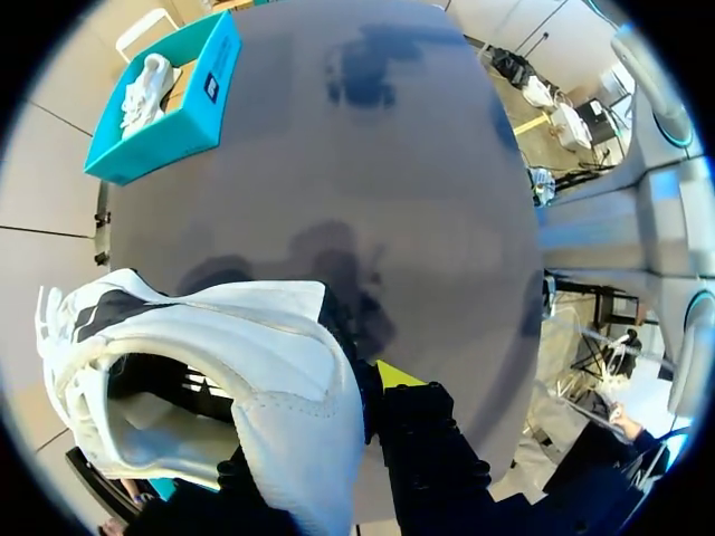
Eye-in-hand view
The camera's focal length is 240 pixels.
Q: What's the depth to the spot at column 245, row 136?
A: Around 34.9 centimetres.
Q: What's the distance from my viewpoint to the spot at column 466, row 309?
A: The camera is 38.9 centimetres from the spot at column 466, row 309.
Q: Which one is more in the foreground, the spot at column 534, row 260 or the spot at column 255, row 128?
A: Should be the spot at column 255, row 128.
Q: Give me the depth of the spot at column 422, row 171.
A: The depth is 37.8 centimetres.
